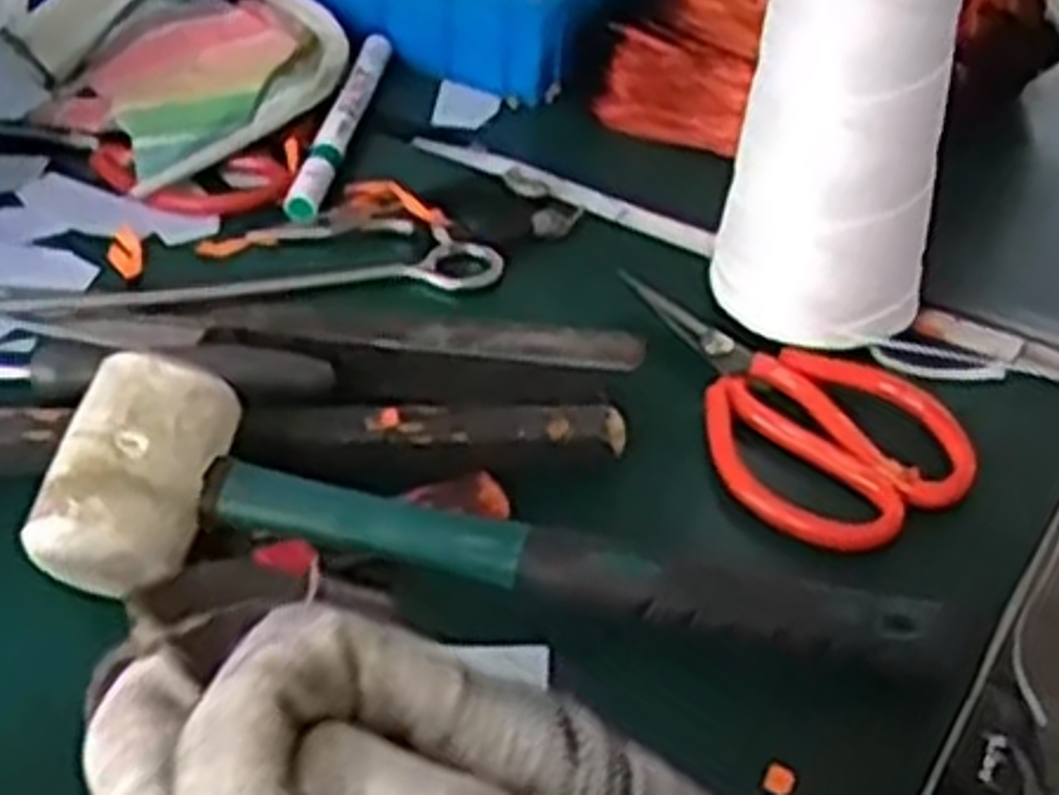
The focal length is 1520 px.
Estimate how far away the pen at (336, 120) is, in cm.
69.3
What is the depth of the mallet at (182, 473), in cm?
47.9
